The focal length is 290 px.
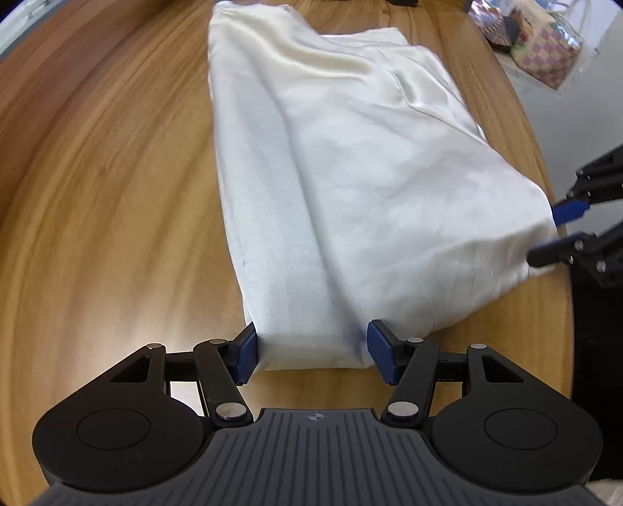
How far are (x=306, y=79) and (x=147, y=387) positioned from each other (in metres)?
0.226

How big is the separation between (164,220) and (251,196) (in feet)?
0.231

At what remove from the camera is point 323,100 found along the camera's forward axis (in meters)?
0.191

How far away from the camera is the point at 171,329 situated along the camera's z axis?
0.149 m

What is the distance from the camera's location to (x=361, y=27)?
0.285 m

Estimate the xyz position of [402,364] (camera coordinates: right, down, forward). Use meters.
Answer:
(0.032, 0.038, 0.097)

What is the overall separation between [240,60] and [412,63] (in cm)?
15.2

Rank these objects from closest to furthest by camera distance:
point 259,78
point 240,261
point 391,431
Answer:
point 391,431, point 240,261, point 259,78

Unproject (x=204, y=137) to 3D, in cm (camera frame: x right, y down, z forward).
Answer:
(-8.6, -9.5, 19.9)

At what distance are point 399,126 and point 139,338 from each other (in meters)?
0.226

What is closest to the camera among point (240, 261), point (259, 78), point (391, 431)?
point (391, 431)

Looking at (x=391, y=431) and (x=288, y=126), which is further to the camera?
(x=288, y=126)

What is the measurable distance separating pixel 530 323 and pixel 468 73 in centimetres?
29.1

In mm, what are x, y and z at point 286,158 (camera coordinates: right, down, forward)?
(-17, -60, 166)

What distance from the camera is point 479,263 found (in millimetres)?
150

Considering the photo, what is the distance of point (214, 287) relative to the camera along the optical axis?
0.524 ft

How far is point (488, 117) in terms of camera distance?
0.235 metres

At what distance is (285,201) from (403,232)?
0.066m

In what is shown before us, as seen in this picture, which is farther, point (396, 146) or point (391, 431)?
point (396, 146)

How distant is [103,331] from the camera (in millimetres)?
142

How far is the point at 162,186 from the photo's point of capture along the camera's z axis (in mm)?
180

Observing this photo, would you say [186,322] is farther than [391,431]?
Yes

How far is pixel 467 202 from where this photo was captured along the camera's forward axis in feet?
0.520
